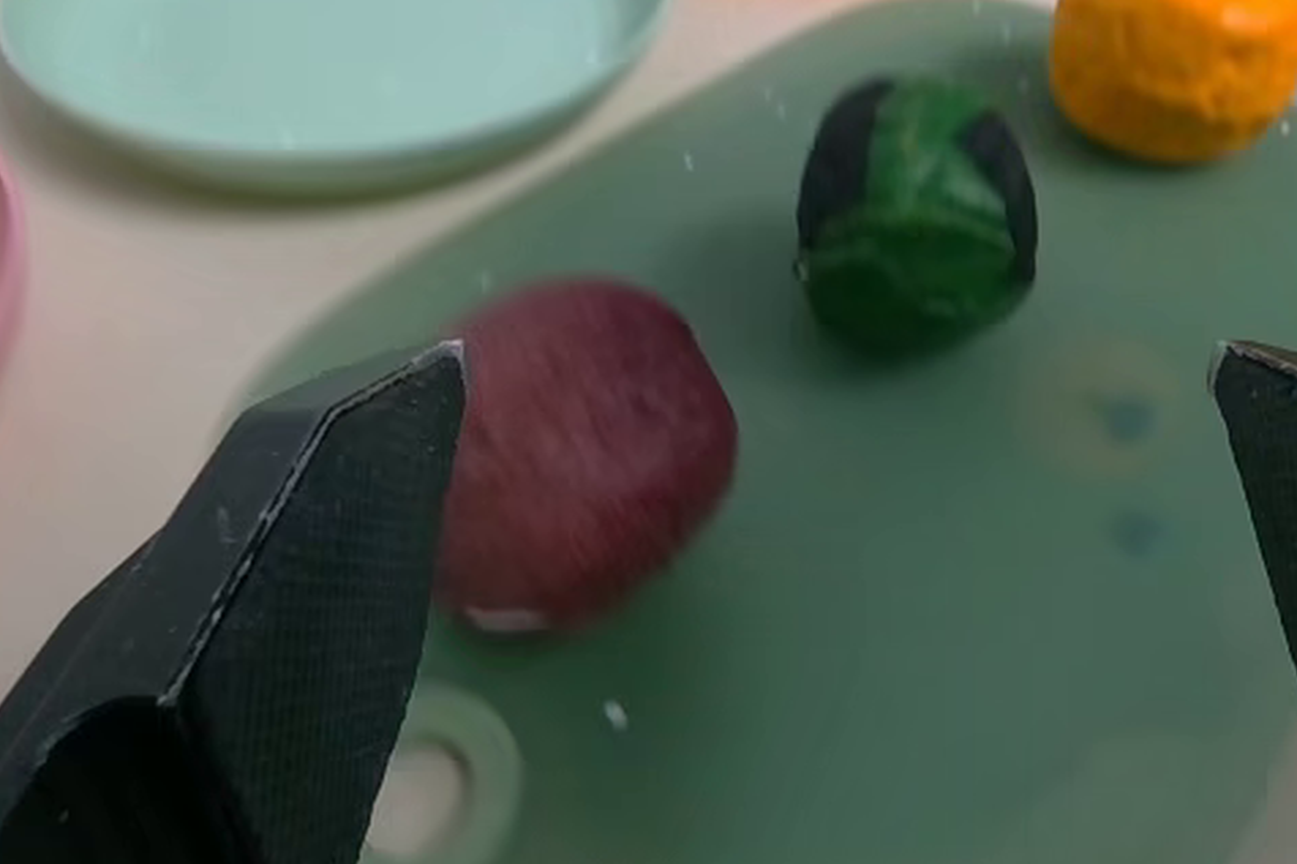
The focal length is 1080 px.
Which direction word would mislead someone about where the green ball @ (916, 197) is relative to the orange ball @ (1189, 20), left or right?
right
If you removed whichever of the green ball @ (916, 197) or the orange ball @ (1189, 20) is further left in the image, which would remain?
the orange ball
